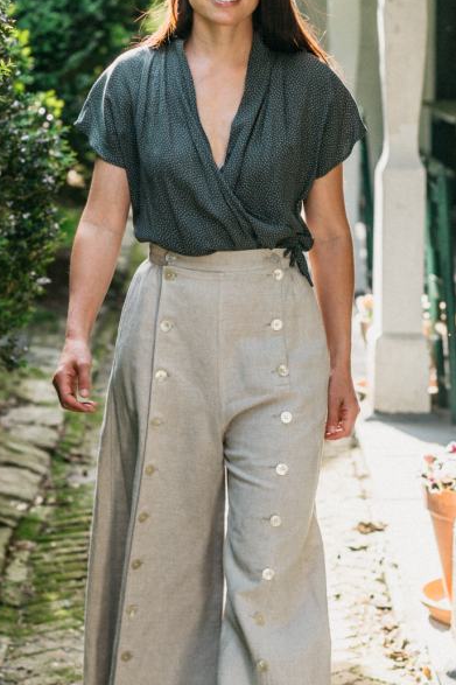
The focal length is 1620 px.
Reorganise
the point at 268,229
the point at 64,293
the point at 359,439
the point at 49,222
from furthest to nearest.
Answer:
the point at 64,293
the point at 359,439
the point at 49,222
the point at 268,229

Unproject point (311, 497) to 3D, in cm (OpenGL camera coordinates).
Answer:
(19, -35, -363)

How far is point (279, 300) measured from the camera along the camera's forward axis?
11.9ft

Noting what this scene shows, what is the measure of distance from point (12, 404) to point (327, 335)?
4.80 meters

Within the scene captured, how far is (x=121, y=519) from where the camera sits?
3826mm

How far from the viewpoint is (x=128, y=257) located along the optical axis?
1306 centimetres

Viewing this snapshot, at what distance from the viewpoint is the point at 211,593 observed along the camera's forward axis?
380 cm

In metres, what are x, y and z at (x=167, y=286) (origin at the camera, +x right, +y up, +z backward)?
(-0.14, 0.13, -3.65)

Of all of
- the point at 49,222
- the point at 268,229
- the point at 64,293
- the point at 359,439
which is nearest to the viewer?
the point at 268,229

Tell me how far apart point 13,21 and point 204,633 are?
7.00ft

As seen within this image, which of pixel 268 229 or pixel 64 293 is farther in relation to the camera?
pixel 64 293

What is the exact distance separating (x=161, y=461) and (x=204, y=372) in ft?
0.74

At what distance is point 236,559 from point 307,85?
42.6 inches

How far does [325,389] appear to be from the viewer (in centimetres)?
369

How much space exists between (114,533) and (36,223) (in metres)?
2.61

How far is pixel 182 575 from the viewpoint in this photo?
3.75 m

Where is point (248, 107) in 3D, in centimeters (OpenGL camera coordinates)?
(5, 52, -361)

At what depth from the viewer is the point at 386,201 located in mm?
7384

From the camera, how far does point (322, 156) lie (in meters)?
3.71

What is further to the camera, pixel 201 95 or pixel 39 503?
pixel 39 503

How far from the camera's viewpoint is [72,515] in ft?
22.4

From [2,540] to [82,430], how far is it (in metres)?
1.99

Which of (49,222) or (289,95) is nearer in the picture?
(289,95)
